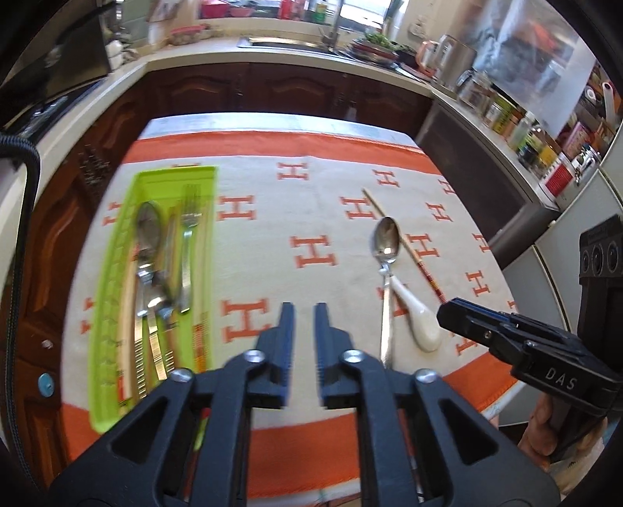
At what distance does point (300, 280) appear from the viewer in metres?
0.263

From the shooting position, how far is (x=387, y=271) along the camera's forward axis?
291 millimetres

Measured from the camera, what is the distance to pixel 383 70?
71.9cm

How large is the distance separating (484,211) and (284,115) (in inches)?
27.31

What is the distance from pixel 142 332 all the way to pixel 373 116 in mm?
1003

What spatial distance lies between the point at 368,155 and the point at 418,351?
374 millimetres

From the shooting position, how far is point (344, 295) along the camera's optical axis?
26.2cm

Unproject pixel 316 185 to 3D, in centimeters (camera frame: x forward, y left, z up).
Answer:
(36.1, -1.6, 9.1)

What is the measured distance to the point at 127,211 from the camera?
226mm

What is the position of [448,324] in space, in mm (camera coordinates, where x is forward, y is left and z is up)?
(133, -96, -53)

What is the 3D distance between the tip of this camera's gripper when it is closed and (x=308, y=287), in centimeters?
13.0

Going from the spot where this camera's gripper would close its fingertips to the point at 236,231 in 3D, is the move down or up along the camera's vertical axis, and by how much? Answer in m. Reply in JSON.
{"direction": "up", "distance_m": 0.052}

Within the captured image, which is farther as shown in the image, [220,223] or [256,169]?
[256,169]

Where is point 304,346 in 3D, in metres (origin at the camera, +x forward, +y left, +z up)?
(0.221, 0.001, -0.100)

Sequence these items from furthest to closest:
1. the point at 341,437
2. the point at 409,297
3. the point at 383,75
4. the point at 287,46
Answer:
the point at 287,46, the point at 383,75, the point at 409,297, the point at 341,437

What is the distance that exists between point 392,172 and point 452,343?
0.327 meters

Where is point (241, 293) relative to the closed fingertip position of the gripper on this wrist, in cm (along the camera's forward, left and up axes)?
(11.0, 6.7, -1.6)

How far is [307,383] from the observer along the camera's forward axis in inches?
7.84

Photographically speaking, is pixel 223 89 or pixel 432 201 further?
pixel 223 89

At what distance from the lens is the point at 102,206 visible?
26.0 centimetres

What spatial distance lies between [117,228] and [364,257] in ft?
0.980

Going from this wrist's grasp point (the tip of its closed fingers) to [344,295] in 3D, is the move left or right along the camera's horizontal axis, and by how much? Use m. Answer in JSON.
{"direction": "right", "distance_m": 0.043}

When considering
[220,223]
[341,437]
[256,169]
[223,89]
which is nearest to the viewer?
[341,437]

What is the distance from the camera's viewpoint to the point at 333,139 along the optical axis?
0.461 meters

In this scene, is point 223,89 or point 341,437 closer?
point 341,437

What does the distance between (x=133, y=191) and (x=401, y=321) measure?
366 millimetres

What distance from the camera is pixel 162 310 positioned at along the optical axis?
0.197 meters
